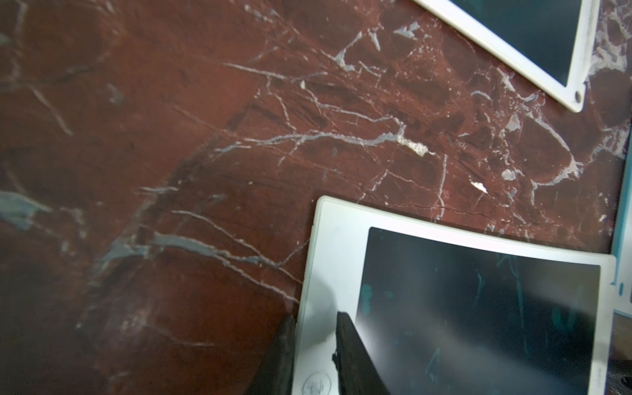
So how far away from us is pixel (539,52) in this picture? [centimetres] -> Close to 14.3cm.
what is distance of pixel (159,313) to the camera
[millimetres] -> About 82mm.
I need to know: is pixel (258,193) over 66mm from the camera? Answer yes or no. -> yes
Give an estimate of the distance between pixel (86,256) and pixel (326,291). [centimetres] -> That's roughly 8.8cm.
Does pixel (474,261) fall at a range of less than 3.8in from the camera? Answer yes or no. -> no
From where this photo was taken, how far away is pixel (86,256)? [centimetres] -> That's 7.5cm.
